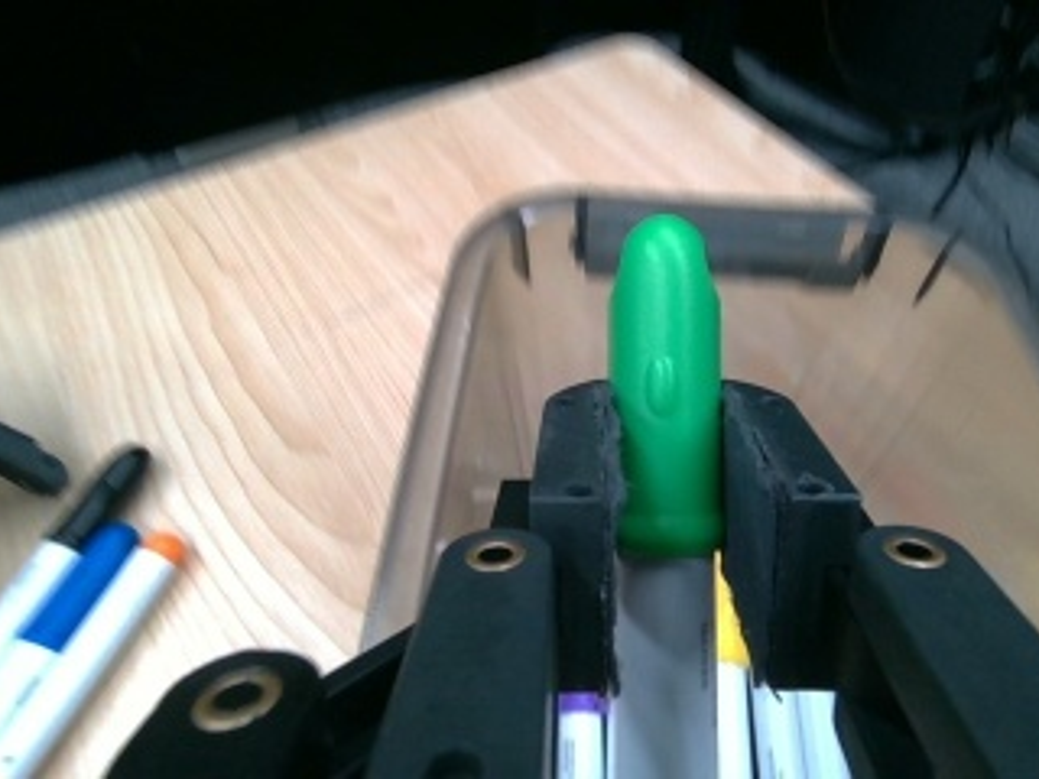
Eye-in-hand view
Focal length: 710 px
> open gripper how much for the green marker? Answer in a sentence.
A gripper closing on the green marker needs an opening of about 1.5 cm.
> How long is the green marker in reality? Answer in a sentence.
The physical length of the green marker comes to roughly 5.3 cm.
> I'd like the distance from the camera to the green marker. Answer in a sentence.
From where the picture was taken, the green marker is about 10.3 cm away.
